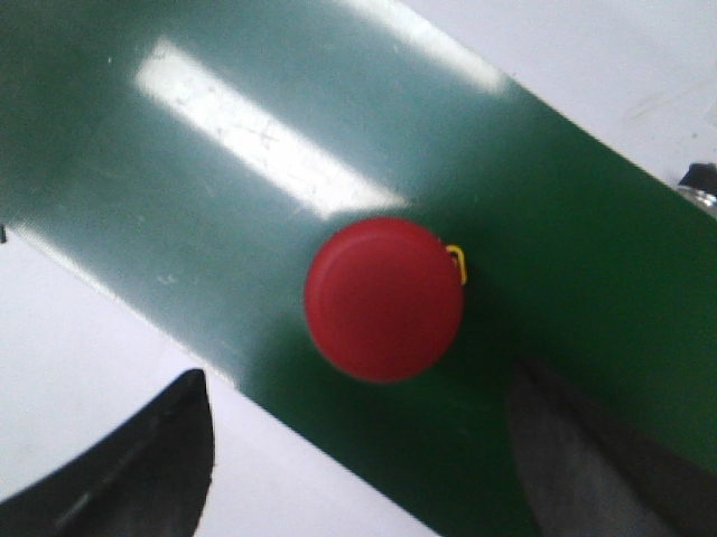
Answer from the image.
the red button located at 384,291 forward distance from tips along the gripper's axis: 3 centimeters
